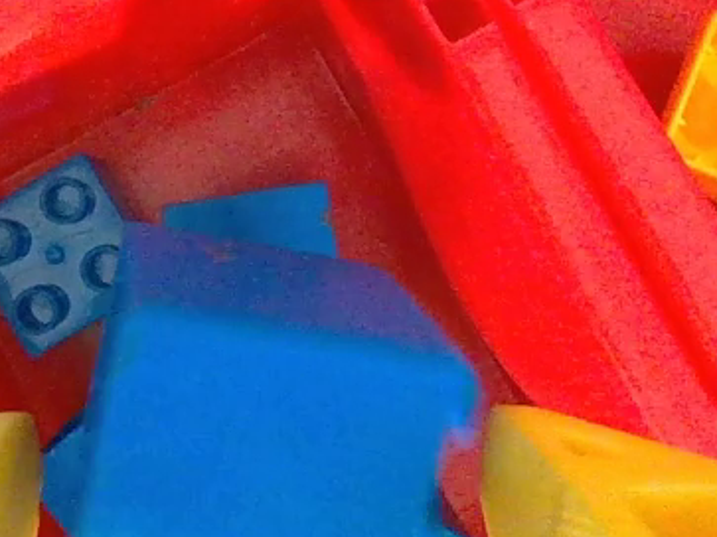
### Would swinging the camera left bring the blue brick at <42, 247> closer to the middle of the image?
yes

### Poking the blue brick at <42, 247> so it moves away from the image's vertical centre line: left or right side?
right

